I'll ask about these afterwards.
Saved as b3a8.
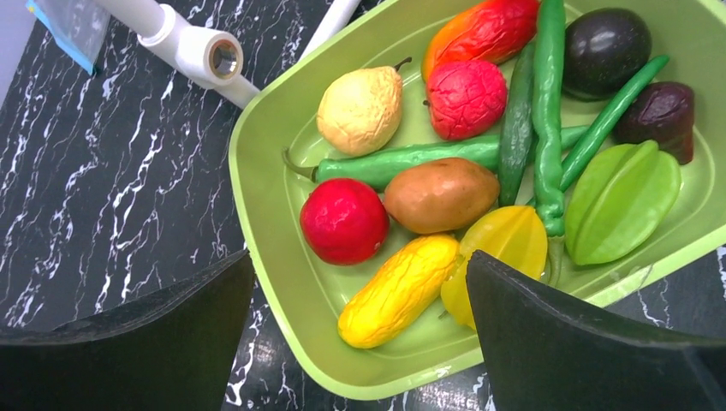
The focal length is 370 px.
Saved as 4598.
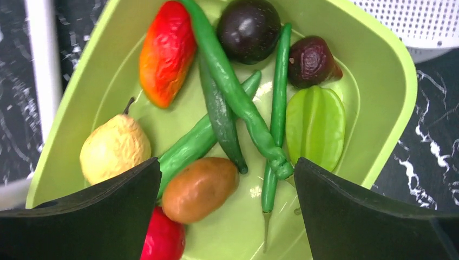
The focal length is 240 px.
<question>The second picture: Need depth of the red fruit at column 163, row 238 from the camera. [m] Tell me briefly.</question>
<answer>Around 0.247 m.</answer>
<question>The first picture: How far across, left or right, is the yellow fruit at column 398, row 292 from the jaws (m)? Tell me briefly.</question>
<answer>0.029 m right.</answer>
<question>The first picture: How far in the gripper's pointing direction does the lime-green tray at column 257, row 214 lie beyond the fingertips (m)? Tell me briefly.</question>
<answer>It's 0.122 m.</answer>
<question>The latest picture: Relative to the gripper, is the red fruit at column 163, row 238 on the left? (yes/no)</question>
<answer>Yes</answer>
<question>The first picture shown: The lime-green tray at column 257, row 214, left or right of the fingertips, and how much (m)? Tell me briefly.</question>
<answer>My estimate is 0.088 m left.</answer>
